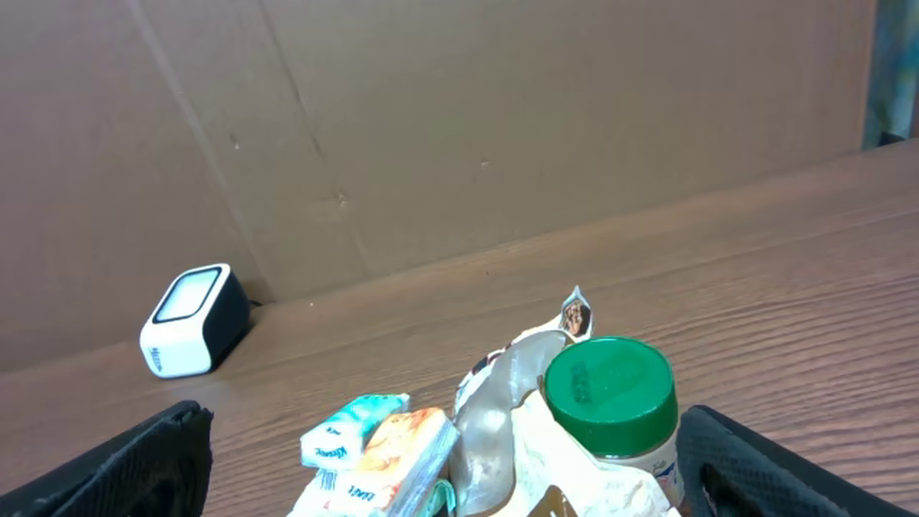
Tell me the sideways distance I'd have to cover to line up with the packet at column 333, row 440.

left 82 millimeters

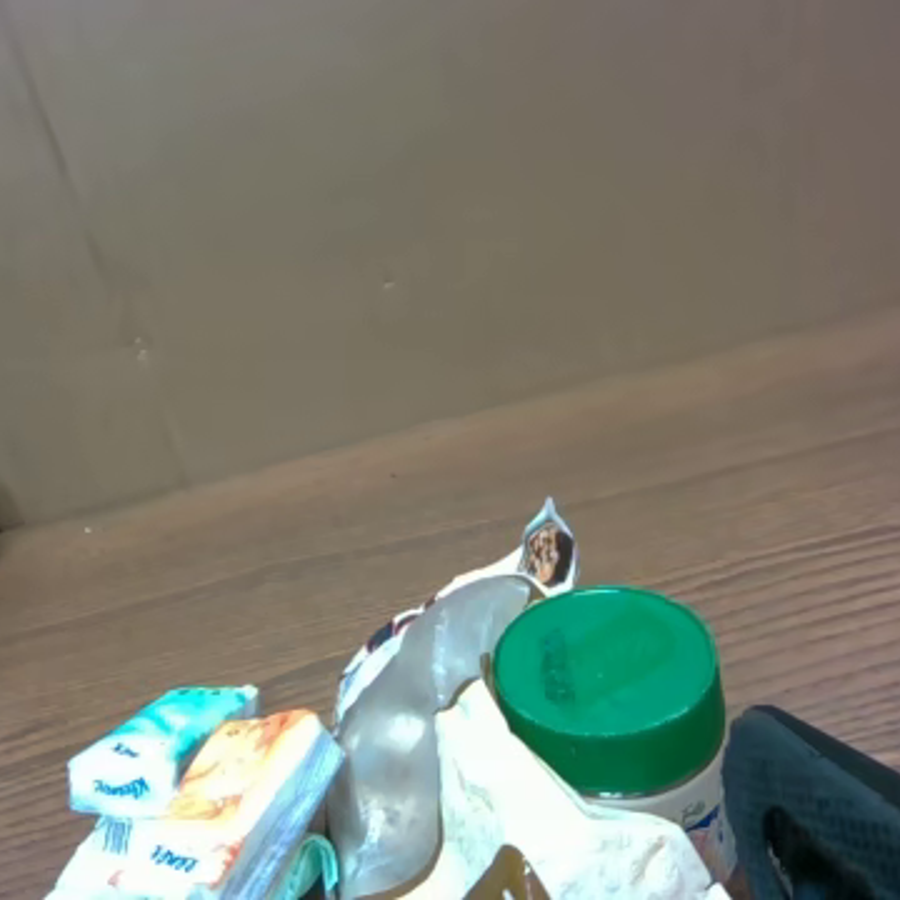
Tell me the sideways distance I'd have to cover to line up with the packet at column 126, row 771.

left 82 millimeters

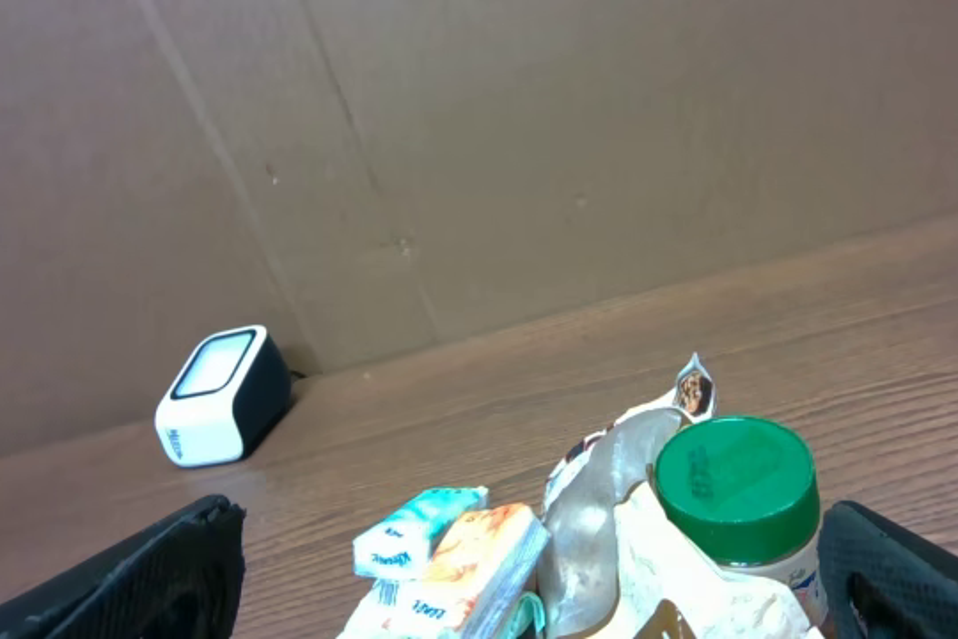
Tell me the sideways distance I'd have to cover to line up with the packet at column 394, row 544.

left 82 millimeters

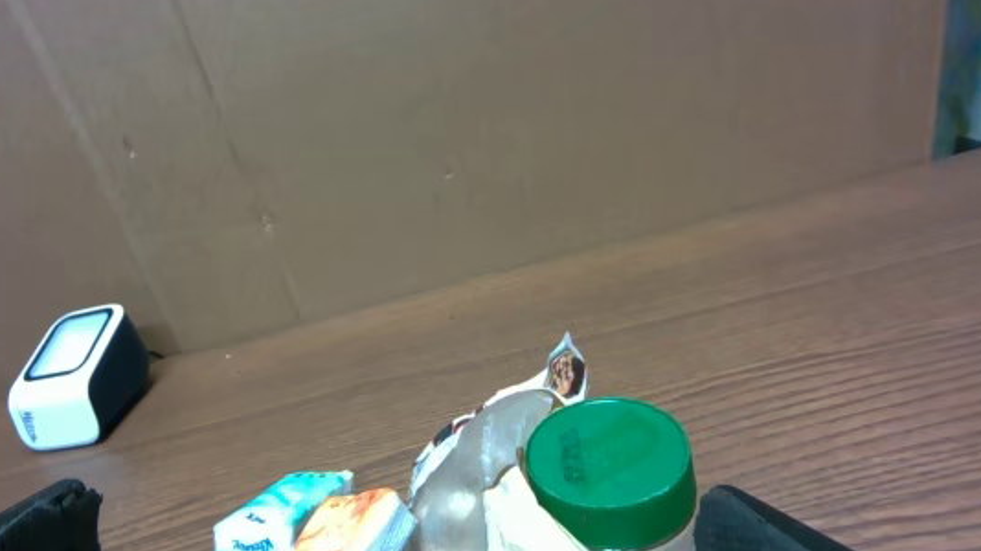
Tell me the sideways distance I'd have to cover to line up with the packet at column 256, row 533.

left 82 millimeters

